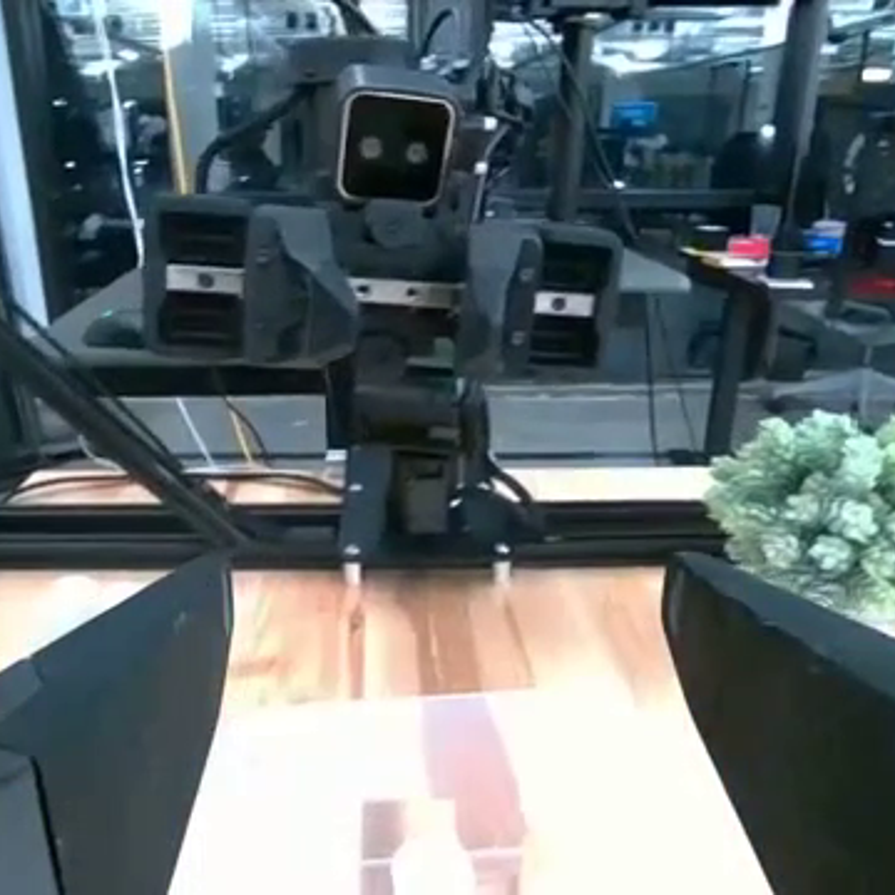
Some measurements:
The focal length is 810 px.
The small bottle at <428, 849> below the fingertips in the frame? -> Yes.
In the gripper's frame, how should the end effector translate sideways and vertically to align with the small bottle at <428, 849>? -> Right 0.5 cm, then down 16.9 cm.
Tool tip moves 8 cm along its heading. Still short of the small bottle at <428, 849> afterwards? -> Yes.
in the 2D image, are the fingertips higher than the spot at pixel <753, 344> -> No.
